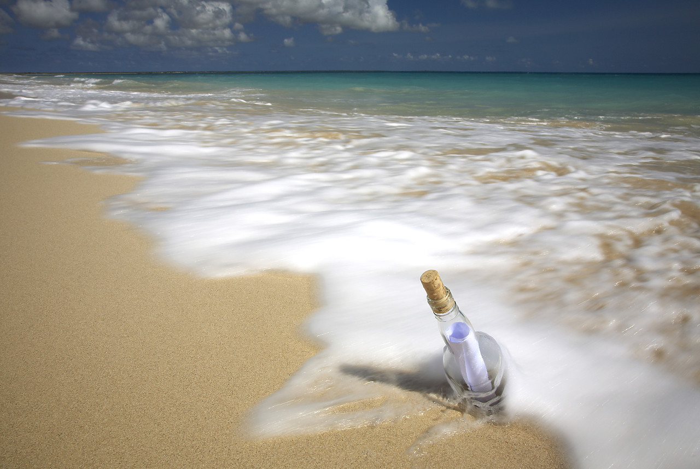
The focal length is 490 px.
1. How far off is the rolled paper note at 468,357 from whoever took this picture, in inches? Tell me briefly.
The camera is separated from the rolled paper note at 468,357 by 25.6 in.
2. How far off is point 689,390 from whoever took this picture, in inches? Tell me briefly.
The camera is separated from point 689,390 by 30.0 in.
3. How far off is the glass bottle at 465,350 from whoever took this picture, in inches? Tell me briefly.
The camera is separated from the glass bottle at 465,350 by 25.3 in.
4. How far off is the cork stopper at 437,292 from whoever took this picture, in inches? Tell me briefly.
The camera is separated from the cork stopper at 437,292 by 23.3 in.
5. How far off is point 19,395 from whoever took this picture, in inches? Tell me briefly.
The camera is separated from point 19,395 by 28.8 in.
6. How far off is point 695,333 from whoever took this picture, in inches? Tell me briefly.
The camera is separated from point 695,333 by 35.1 in.
